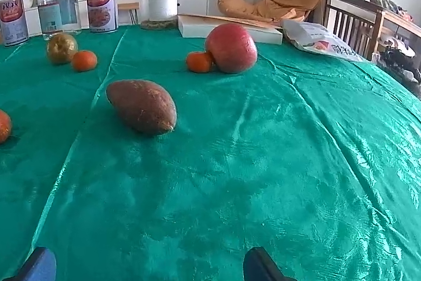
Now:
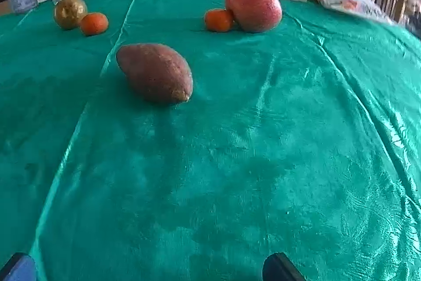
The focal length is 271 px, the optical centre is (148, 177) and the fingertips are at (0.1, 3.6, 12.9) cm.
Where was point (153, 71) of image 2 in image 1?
[143, 103]
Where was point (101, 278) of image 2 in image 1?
out of view
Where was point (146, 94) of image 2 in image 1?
[134, 124]
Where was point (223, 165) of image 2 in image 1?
[203, 186]
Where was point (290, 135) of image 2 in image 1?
[263, 161]
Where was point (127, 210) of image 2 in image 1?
[118, 223]
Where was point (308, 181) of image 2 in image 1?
[280, 197]
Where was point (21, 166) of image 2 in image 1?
[17, 183]
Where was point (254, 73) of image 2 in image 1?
[230, 109]
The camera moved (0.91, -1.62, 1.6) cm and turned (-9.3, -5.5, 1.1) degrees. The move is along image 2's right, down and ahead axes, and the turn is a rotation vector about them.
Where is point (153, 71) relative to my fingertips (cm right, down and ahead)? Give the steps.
Match in image 1: (143, 103)
Lens distortion: too large to triangulate
Depth ≈ 16.9 cm
Right of the camera ≈ 0.4 cm
Down from the camera ≈ -7.0 cm
From the fingertips = (right, down, depth) − fingertips = (0.4, -7.0, 16.9) − (0.1, 3.6, 12.9) = (0.3, -10.6, 4.0) cm
Between the fingers? no
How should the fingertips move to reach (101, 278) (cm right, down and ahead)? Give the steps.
Match in image 1: out of view, so can't triangulate
Depth ≈ 11.9 cm
Right of the camera ≈ -2.2 cm
Down from the camera ≈ 4.7 cm
From the fingertips = (right, down, depth) − fingertips = (-2.2, 4.7, 11.9) − (0.1, 3.6, 12.9) = (-2.3, 1.1, -1.0) cm
Between the fingers? maybe
